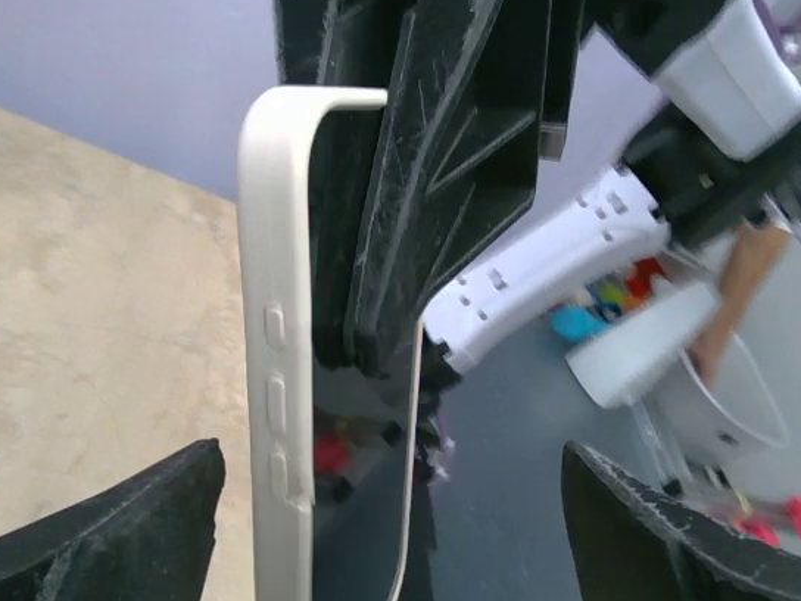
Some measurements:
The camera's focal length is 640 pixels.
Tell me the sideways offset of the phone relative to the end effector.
0.9 centimetres to the left
